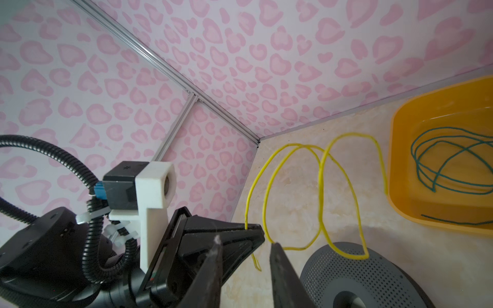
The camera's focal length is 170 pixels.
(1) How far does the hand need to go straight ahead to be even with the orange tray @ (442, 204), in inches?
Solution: about 6.4 inches
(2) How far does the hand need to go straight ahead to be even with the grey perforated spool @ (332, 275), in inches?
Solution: about 4.9 inches
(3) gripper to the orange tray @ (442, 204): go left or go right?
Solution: right
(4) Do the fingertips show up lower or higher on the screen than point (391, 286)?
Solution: higher
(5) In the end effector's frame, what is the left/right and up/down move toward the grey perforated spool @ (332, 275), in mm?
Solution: 163 millimeters to the right and 238 millimeters down
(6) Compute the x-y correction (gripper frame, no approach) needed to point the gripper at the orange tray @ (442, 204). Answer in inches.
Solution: 13.4 inches to the right and 4.6 inches down
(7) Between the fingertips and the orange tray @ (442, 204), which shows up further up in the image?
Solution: the orange tray @ (442, 204)
